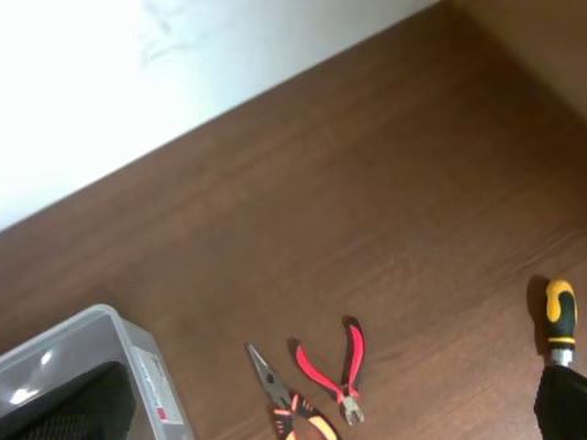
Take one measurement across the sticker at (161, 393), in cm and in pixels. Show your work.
True size: about 8.1 cm
Opposite edges: (146, 351), (172, 424)
Size in the image = sqrt((172 - 146)^2 + (424 - 351)^2) = 77 px
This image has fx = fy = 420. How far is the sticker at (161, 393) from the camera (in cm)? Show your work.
Distance = focal length * true size / size in the image = 420 * 8.1 / 77 = 44.2 cm
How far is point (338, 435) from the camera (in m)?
0.433
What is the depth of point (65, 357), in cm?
47.3
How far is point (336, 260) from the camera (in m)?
0.513
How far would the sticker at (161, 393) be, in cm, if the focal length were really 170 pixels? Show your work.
Distance = focal length * true size / size in the image = 170 * 8.1 / 77 = 17.9 cm
